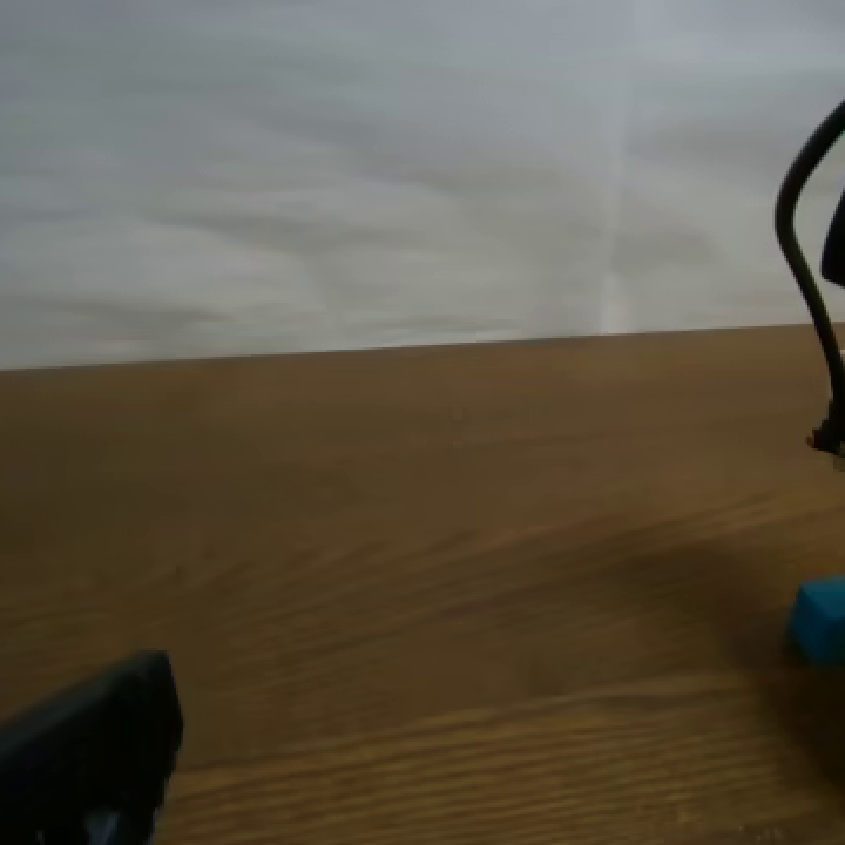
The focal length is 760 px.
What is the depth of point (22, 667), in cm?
32.2
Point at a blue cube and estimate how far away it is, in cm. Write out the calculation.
Pixel: (825, 613)
Opposite edges: (817, 583), (831, 666)
Apparent span = √((831 − 817)² + (666 − 583)²) = 84 px
Physical span ≈ 3.8 cm
Depth = focal length × physical span / apparent span = 760 × 3.8 / 84 = 34.4 cm
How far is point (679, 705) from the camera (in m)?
0.33
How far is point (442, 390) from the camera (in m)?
0.58
